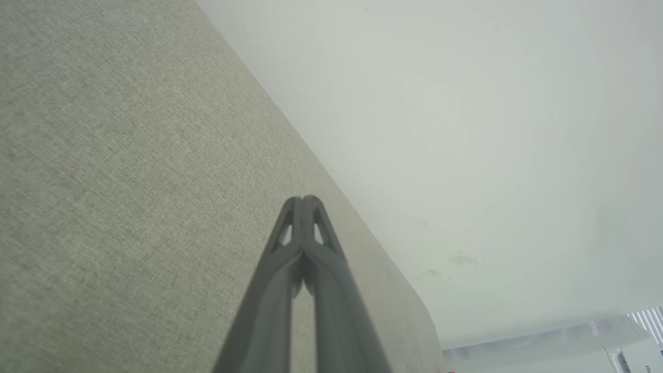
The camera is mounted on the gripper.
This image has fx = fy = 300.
Along the camera's viewing axis, the counter near (45, 188) is 139 millimetres out.
The estimated depth of the point at (450, 238) from the camera is 824 millimetres.
The segment joining the counter near (45, 188) and the point at (563, 96) has a length of 765 millimetres.
From the camera's viewpoint, the closer of the point at (477, 70) and the point at (112, 99) is the point at (112, 99).
The real-world distance between the point at (450, 238) and the point at (156, 175) is approximately 778 millimetres.
A straight line from the point at (241, 70) to the point at (389, 168) would be 429 millimetres long.
